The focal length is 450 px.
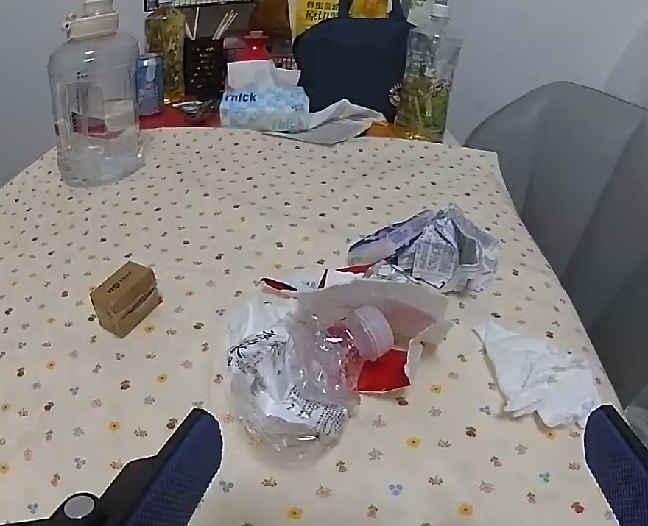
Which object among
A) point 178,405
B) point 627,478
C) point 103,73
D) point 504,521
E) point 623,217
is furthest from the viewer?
point 623,217

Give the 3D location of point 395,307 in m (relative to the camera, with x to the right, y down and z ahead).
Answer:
(0.041, 0.026, 0.257)

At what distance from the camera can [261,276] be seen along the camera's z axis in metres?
0.367

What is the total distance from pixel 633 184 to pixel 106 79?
734 millimetres

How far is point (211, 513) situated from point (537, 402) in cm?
20.5

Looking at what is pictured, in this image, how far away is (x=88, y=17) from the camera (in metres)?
0.417

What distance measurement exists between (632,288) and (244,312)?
0.542 m

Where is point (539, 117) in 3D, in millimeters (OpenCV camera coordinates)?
(357, -255, 680)

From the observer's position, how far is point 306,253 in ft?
1.312

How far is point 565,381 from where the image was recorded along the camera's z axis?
264 millimetres

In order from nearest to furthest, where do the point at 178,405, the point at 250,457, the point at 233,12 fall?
the point at 250,457
the point at 178,405
the point at 233,12

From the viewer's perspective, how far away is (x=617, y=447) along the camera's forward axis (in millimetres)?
77

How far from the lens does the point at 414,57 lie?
2.133 ft

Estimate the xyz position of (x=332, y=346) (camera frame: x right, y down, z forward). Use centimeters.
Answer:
(0.4, 4.8, 25.8)

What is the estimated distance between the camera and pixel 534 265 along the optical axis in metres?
0.408

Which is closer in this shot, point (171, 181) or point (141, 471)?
point (141, 471)

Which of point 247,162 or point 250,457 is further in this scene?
point 247,162

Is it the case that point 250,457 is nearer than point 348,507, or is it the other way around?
point 348,507

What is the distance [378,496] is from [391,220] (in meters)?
0.306

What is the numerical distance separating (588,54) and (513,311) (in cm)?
102.8

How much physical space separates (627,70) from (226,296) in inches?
47.99

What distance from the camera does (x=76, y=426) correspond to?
23.1cm

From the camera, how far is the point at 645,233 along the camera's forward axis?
0.530 m
